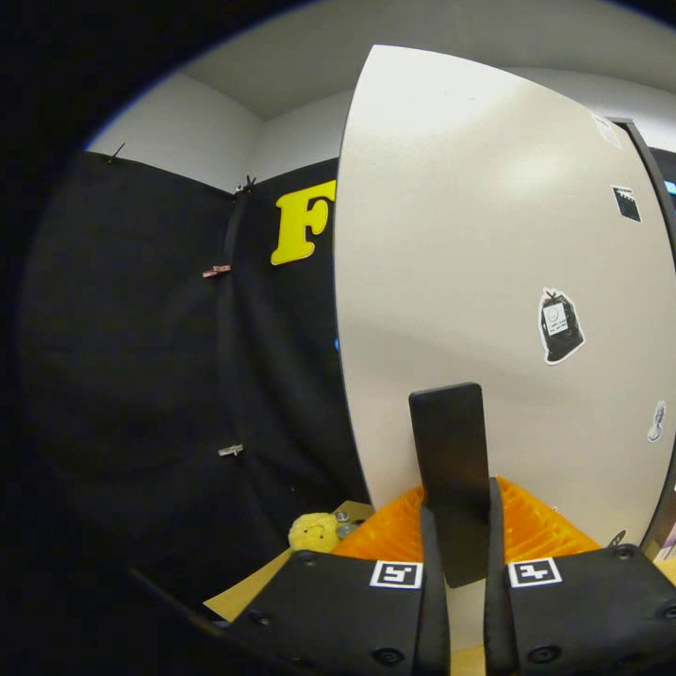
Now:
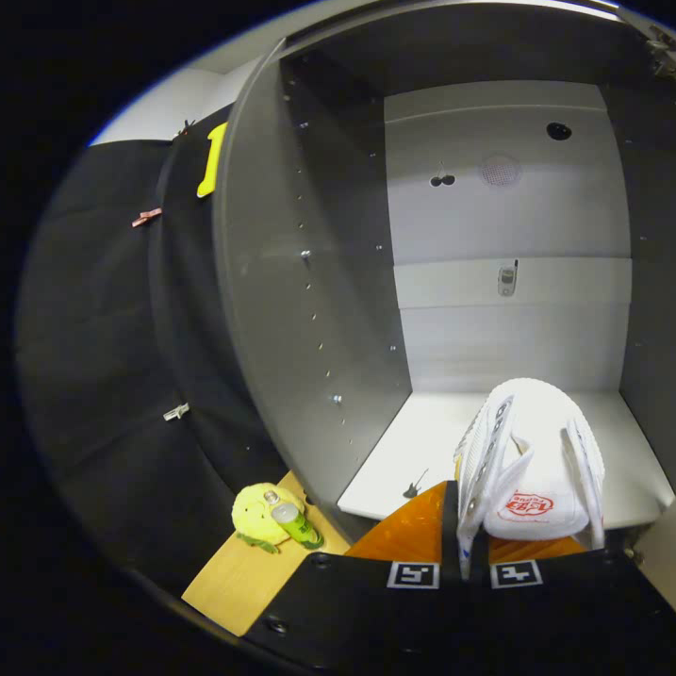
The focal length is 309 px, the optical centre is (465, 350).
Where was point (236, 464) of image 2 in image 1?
[279, 501]
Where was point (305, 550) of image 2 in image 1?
hidden
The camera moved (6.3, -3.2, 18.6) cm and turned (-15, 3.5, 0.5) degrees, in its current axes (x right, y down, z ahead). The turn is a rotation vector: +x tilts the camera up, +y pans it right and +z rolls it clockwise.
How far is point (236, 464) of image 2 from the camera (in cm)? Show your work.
In image 1: (279, 501)
Lens distortion: too large to triangulate
Estimated depth: about 73.2 cm
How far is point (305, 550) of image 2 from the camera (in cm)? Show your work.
In image 1: hidden, so can't triangulate
Estimated depth: about 42.9 cm
